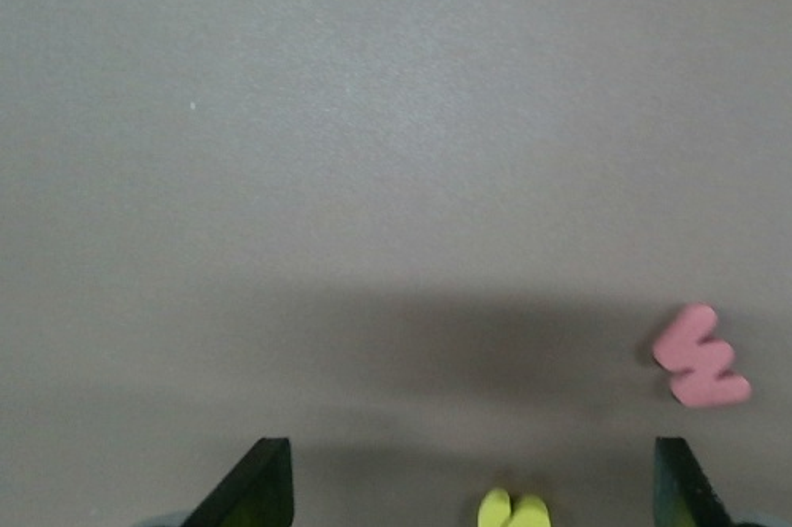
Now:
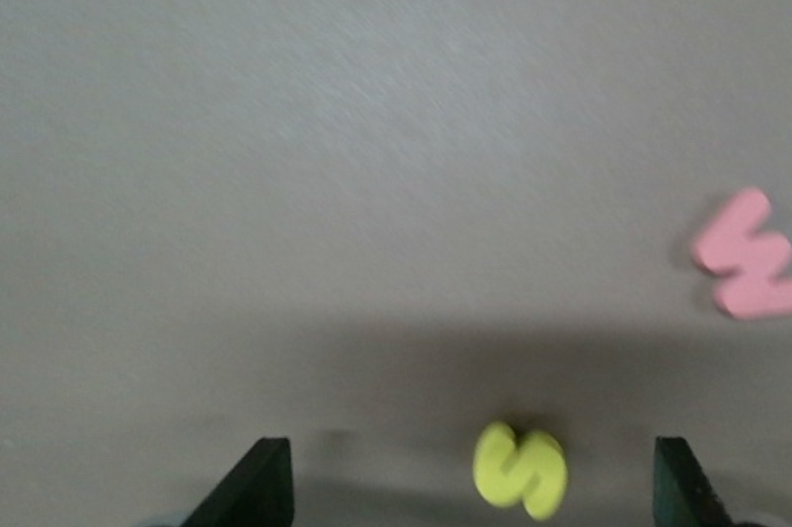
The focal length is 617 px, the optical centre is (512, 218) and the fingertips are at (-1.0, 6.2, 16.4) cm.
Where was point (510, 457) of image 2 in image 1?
[506, 518]
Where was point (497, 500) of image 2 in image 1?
out of view
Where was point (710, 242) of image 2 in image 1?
[668, 346]
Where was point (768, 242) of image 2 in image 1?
[715, 347]
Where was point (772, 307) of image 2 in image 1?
[716, 398]
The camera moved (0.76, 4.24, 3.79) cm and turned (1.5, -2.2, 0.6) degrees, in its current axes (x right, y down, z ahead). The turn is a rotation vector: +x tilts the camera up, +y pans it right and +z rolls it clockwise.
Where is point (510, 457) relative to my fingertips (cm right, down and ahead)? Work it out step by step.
In image 1: (506, 518)
Lens distortion: small
With the camera's turn undone = (506, 518) rotated by (-1.5, 2.2, -0.6) degrees = (533, 538)
Parallax in y = 538 − 457 = 81 px
Pixels from centre = 538 − 218 = 320 px
Depth = (focal length × move down − pixels from centre × move ahead) ÷ parallax = (617 × 4.24 − 320 × 3.79) ÷ 81 = (2616.08 − 1212.8) ÷ 81 = 1403.28 ÷ 81 = 17.3 cm
Right of the camera = (x − centre x) × depth ÷ focal length = (510 − 512) × 17.3 ÷ 617 = -0.1 cm
Down from the camera = (y − centre y) × depth ÷ focal length = (457 − 218) × 17.3 ÷ 617 = 6.7 cm
From the fingertips = (right, down, depth) − fingertips = (-0.1, 6.7, 17.3) − (-1.0, 6.2, 16.4) = (0.9, 0.5, 0.9) cm
Would closing now pinch that exact spot? maybe
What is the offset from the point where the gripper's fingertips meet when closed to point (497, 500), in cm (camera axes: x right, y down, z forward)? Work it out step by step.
In image 1: out of view, so can't triangulate
Depth by eye ≈ 16.6 cm
Right of the camera = (x − centre x) × depth ÷ focal length = (497 − 512) × 16.6 ÷ 617 = -0.4 cm
Down from the camera = (y − centre y) × depth ÷ focal length = (500 − 218) × 16.6 ÷ 617 = 7.6 cm
From the fingertips = (right, down, depth) − fingertips = (-0.4, 7.6, 16.6) − (-1.0, 6.2, 16.4) = (0.6, 1.4, 0.2) cm
Would closing now pinch that exact spot? maybe
